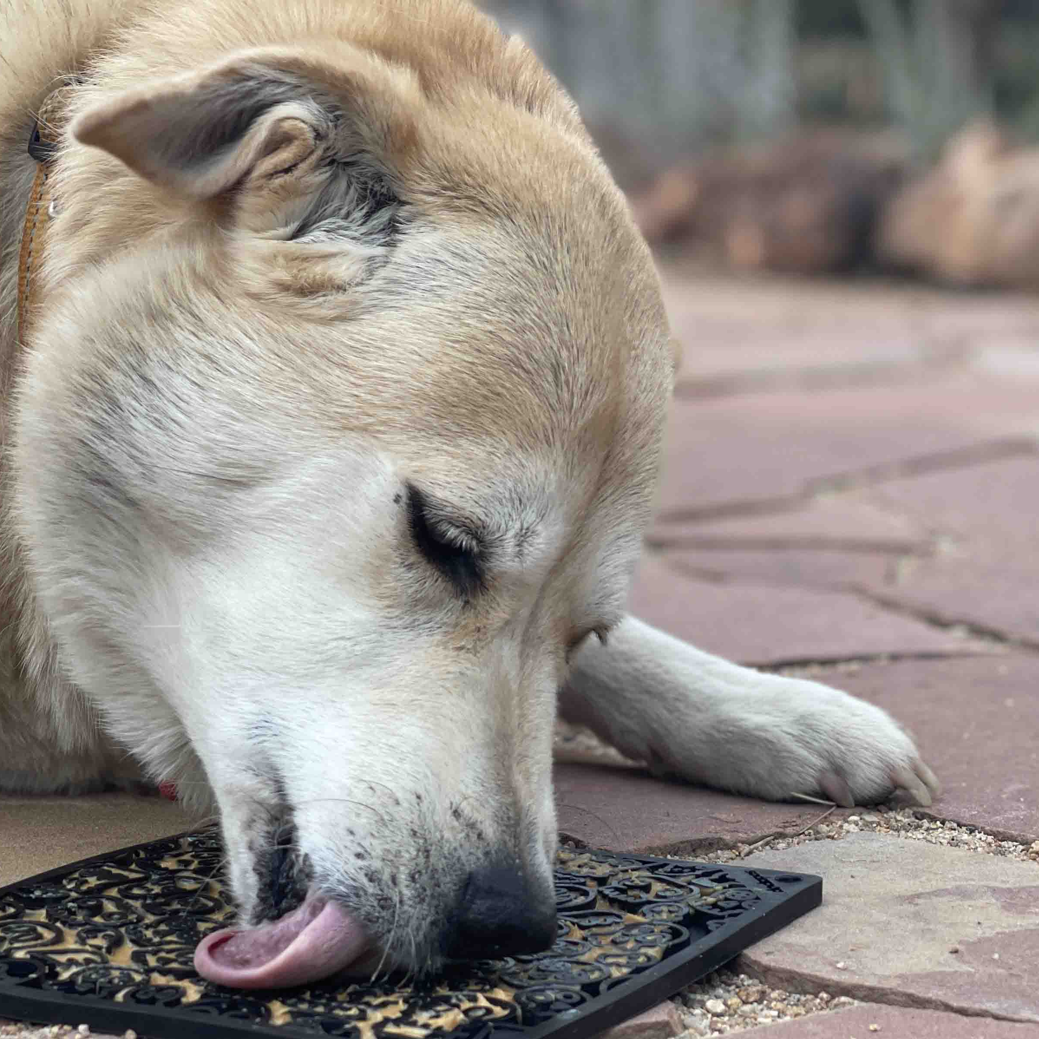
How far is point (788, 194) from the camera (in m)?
3.529
